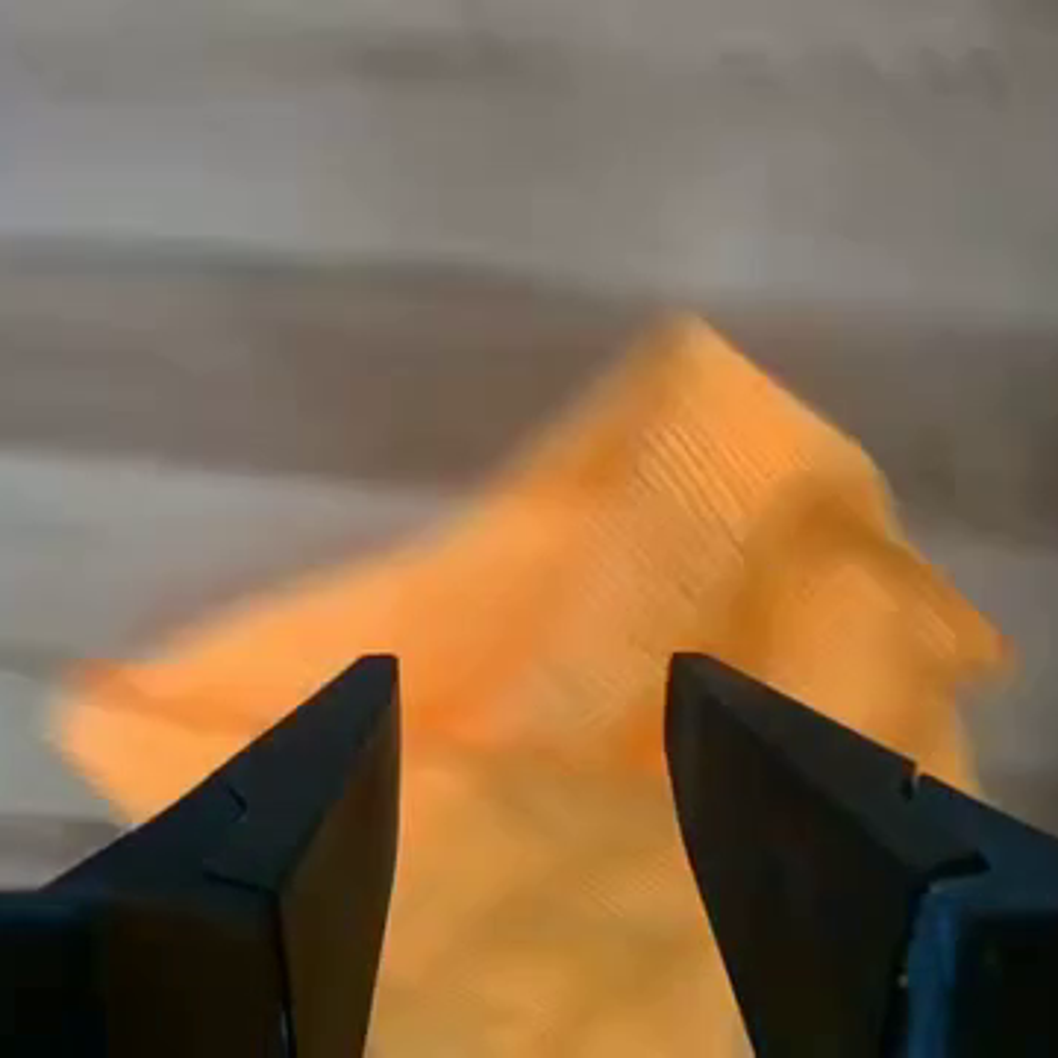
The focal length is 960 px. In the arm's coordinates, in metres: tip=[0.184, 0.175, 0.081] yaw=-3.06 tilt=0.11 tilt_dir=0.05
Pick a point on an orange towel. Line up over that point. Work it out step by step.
Orange towel: pixel (683, 530)
Going straight down, the gripper lands at: (557, 487)
Gap right in the picture ≈ 0.024 m
Gap up in the picture ≈ -0.007 m
Picture right, in the arm's axes = (cos(yaw), sin(yaw)) = (cos(-3.06), sin(-3.06)) = (-0.997, -0.082)
Picture up, in the arm's axes = (-sin(yaw), cos(yaw)) = (0.082, -0.997)
Move = gap right * picture right + gap up * picture up = 0.024 * (-0.997, -0.082) + (-0.007) * (0.082, -0.997) = (-0.025, 0.005) m
Goal = tip + move = (0.184, 0.175) + (-0.025, 0.005) = (0.159, 0.180) m
Length of the move = sqrt((-0.025)^2 + 0.005^2) = 0.025 m
Already lined up (within 0.02 m)? 0.025 >= 0.02, so no
